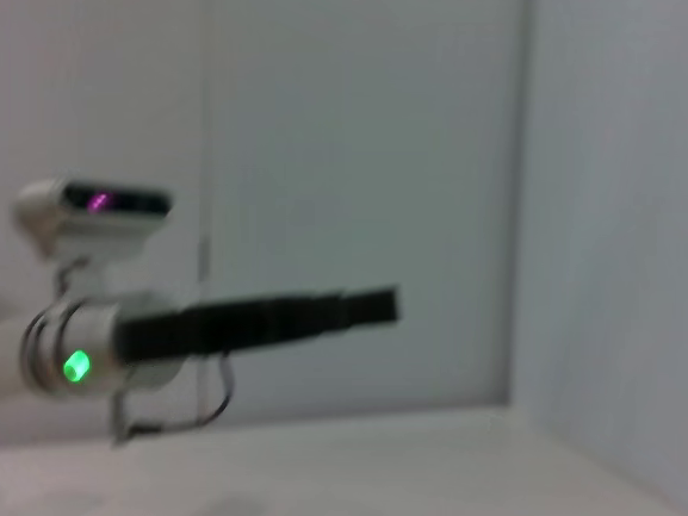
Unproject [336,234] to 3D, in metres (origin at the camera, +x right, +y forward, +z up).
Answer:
(-0.008, 0.802, 0.027)

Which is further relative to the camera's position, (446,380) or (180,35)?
(446,380)

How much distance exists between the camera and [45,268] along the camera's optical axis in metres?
0.723

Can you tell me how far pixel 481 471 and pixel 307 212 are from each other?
322 millimetres

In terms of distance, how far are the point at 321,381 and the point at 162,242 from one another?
0.237 m

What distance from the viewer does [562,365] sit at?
788 millimetres

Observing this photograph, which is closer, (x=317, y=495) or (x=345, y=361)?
(x=317, y=495)

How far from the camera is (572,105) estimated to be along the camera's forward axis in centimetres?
75.3

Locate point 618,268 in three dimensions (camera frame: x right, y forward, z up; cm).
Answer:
(26.5, 69.5, -1.0)

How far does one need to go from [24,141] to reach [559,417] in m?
0.619

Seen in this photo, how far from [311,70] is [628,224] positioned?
1.159 feet

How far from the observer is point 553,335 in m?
0.802

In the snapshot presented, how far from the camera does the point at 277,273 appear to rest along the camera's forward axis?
0.790 metres

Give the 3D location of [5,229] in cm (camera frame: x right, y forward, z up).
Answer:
(-32.5, 70.7, 2.7)

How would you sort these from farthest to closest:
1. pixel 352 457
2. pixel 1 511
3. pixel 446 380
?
pixel 446 380 > pixel 352 457 > pixel 1 511

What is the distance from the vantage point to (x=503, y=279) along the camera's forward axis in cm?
87.1

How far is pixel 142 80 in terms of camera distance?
715mm

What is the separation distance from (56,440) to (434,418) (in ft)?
1.333

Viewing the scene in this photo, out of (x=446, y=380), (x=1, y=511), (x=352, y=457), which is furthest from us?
(x=446, y=380)

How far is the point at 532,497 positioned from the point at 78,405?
45.7 centimetres

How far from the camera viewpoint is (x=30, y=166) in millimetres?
703

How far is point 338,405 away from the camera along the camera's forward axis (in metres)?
0.834

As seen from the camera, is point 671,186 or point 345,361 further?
point 345,361
